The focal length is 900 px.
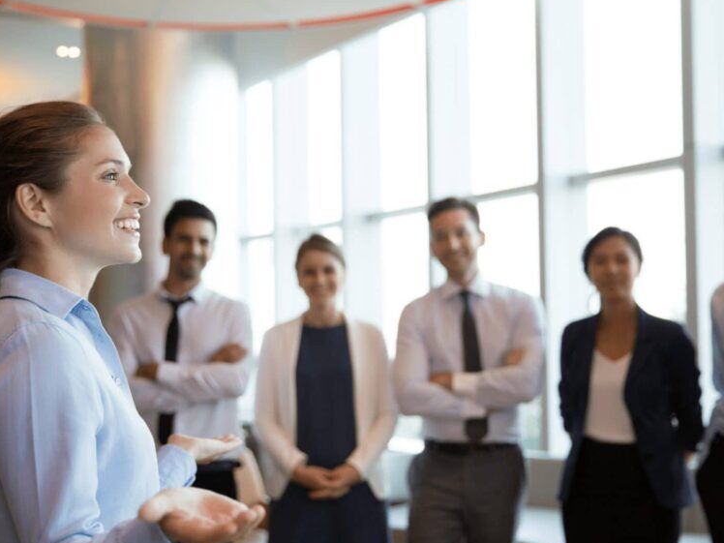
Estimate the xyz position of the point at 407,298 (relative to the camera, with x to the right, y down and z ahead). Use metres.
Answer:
(0.40, 0.24, 8.00)

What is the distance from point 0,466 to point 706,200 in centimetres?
476

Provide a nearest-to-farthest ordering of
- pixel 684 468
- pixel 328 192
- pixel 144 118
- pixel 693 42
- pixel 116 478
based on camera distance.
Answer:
pixel 116 478 → pixel 684 468 → pixel 693 42 → pixel 144 118 → pixel 328 192

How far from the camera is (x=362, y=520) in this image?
3604 millimetres

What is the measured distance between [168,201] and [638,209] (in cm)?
377

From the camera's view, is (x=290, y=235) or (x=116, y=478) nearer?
(x=116, y=478)

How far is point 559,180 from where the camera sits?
6236mm

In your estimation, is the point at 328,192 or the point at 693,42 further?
the point at 328,192

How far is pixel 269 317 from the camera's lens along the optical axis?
385 inches

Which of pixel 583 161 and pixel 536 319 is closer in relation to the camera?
pixel 536 319

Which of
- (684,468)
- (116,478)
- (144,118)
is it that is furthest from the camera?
(144,118)

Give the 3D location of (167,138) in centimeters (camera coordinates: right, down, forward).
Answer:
(-159, -109, 748)

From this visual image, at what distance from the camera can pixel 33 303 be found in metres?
1.33

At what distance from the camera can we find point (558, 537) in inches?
194

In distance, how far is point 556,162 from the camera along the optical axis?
6216mm

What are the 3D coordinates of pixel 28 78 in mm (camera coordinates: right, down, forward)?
(-1580, -913, 4346)

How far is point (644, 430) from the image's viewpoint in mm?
3238

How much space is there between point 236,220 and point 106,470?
716 centimetres

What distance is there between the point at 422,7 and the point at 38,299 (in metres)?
1.69

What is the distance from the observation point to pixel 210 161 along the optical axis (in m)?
7.87

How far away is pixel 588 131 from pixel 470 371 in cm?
314

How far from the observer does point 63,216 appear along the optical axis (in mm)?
1420

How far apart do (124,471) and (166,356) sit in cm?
248
